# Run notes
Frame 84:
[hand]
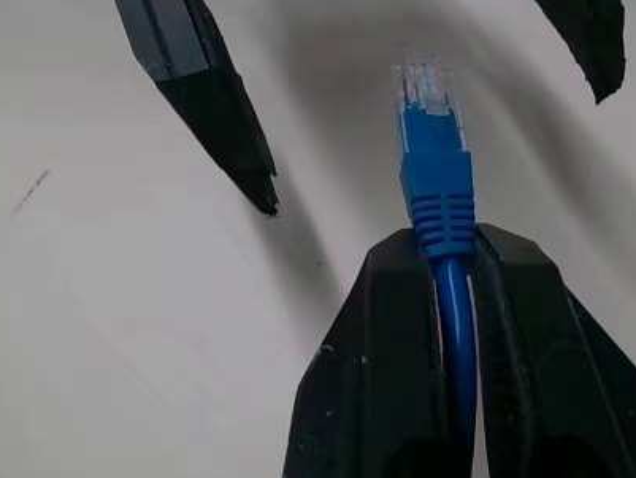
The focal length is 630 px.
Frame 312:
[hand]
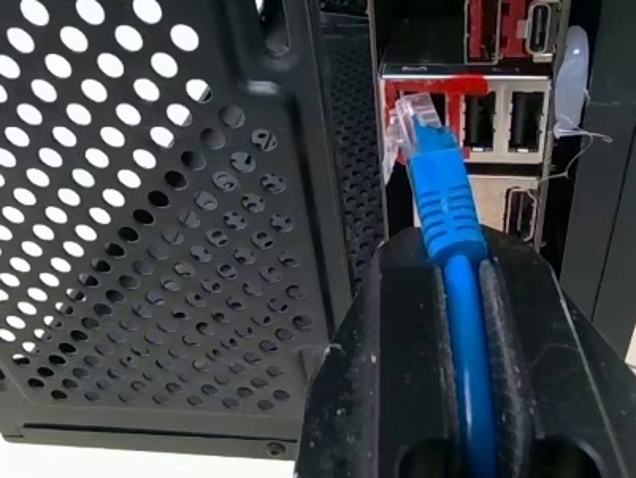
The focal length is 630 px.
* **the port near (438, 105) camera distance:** 0.120 m.
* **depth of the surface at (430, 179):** 0.094 m.
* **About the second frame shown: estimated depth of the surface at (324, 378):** 0.066 m.
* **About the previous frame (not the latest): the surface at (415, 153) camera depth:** 0.096 m.
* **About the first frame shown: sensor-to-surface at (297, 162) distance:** 0.190 m.
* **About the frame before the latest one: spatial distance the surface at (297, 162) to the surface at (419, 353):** 0.131 m.
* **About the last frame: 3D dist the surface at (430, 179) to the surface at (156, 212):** 0.072 m.
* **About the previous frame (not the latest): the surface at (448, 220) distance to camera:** 0.088 m.
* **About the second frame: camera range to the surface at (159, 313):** 0.167 m.
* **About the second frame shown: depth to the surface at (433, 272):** 0.073 m.
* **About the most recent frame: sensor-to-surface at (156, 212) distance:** 0.143 m.
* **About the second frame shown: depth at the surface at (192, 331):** 0.169 m.
